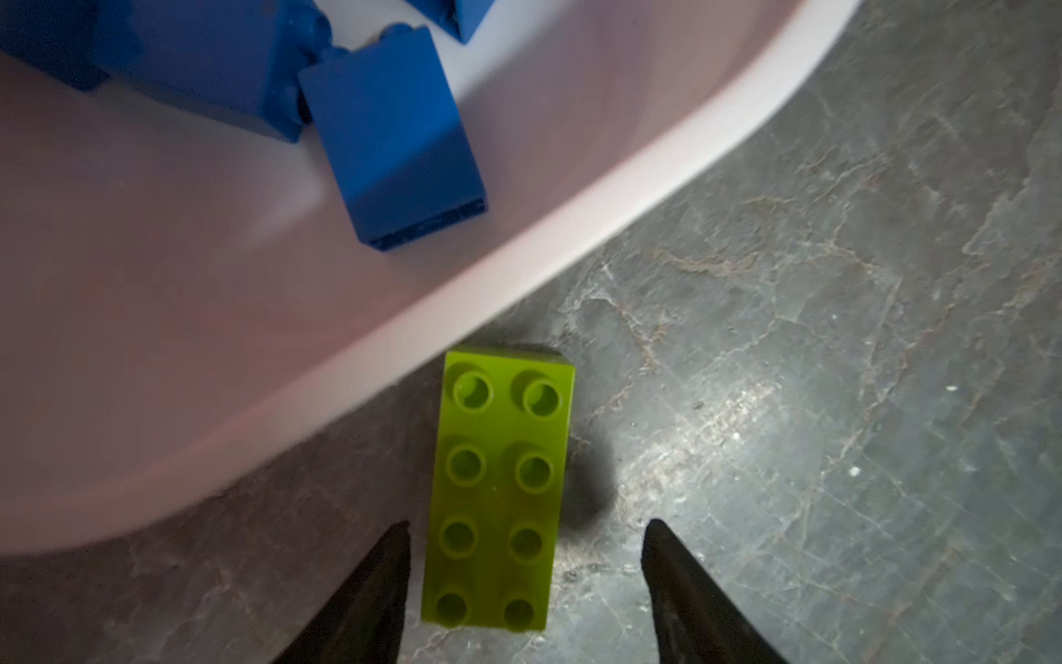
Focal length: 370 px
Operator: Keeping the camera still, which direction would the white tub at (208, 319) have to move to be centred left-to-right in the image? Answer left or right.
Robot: right
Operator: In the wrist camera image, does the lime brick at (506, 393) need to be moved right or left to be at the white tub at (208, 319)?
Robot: left
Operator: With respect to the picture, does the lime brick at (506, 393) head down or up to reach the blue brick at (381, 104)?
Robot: up
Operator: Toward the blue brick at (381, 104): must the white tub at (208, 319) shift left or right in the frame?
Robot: right
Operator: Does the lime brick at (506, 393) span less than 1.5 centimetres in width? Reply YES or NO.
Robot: NO
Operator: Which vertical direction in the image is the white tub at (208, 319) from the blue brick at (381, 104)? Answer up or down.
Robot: down
